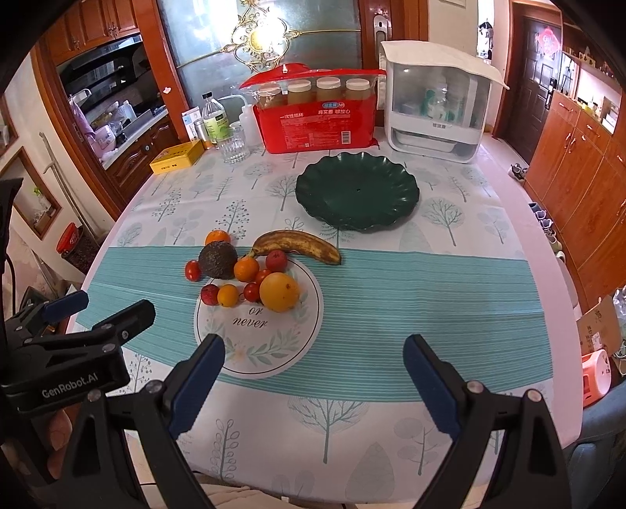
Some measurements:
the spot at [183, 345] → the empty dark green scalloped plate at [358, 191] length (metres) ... 0.422
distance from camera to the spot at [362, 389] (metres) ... 0.266
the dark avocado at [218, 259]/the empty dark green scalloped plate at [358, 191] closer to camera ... dark avocado
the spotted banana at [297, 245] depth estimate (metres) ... 0.365
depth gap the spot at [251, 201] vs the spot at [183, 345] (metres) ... 0.163
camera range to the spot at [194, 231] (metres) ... 0.454
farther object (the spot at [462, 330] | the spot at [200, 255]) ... spot at [200, 255]
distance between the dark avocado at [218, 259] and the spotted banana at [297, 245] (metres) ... 0.124
